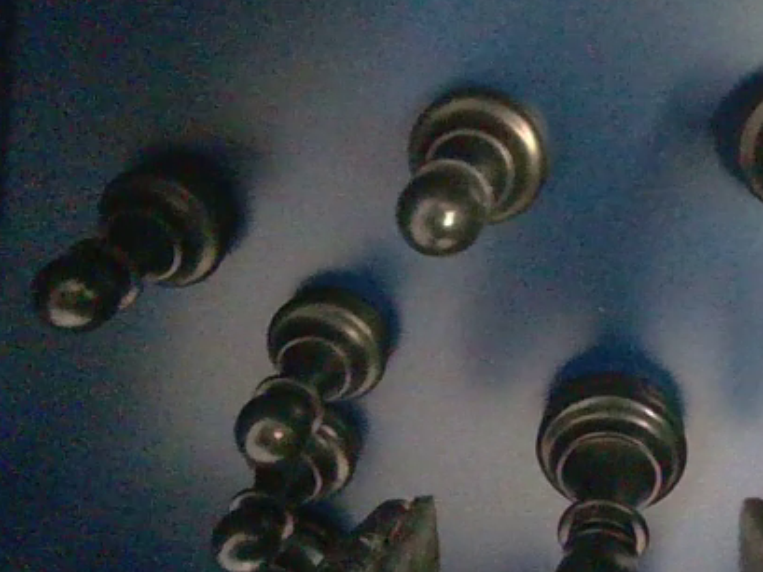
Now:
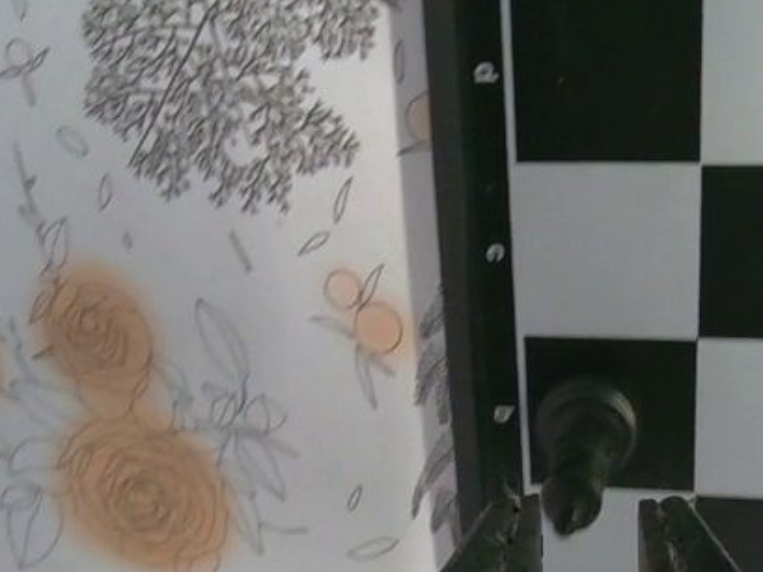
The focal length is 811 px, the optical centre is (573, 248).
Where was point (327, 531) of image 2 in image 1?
out of view
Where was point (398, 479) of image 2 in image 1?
out of view
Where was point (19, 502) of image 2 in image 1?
out of view
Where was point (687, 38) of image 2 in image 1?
out of view
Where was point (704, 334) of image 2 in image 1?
out of view
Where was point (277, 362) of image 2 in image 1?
out of view
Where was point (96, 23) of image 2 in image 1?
out of view
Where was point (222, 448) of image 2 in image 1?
out of view
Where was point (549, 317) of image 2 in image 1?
out of view
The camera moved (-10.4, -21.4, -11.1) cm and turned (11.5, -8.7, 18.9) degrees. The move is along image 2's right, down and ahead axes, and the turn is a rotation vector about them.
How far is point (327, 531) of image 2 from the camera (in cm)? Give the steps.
In image 1: out of view, so can't triangulate
Depth by eye ≈ 18.8 cm
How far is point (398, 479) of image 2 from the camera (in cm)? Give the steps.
In image 1: out of view, so can't triangulate
Depth by eye ≈ 18.1 cm
